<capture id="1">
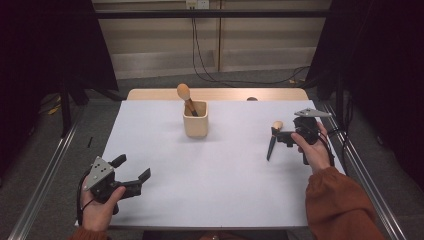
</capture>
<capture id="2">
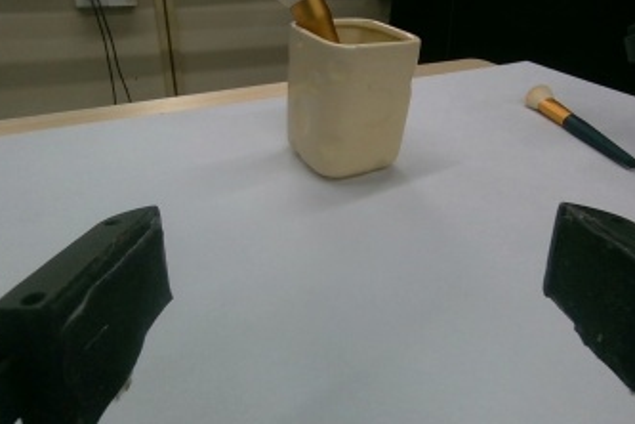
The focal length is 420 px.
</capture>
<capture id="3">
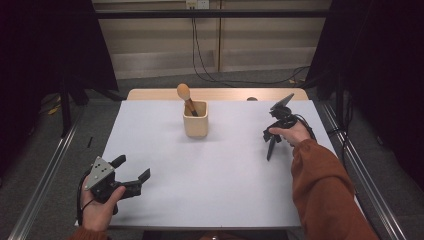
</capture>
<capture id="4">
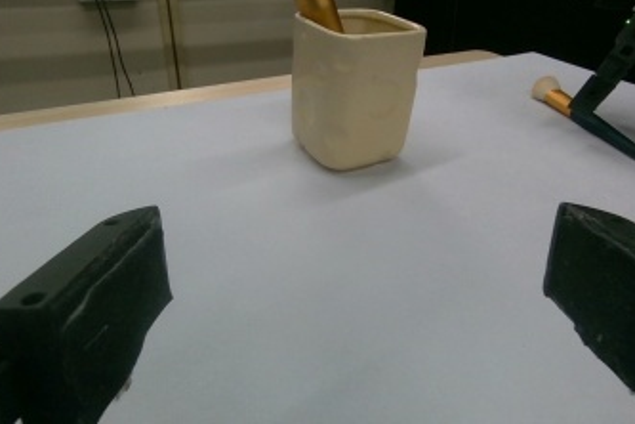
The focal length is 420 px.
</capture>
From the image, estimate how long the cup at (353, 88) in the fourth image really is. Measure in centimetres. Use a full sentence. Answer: At full length, the cup at (353, 88) in the fourth image measures close to 13.6 centimetres.
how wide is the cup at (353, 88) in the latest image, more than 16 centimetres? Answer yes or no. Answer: no
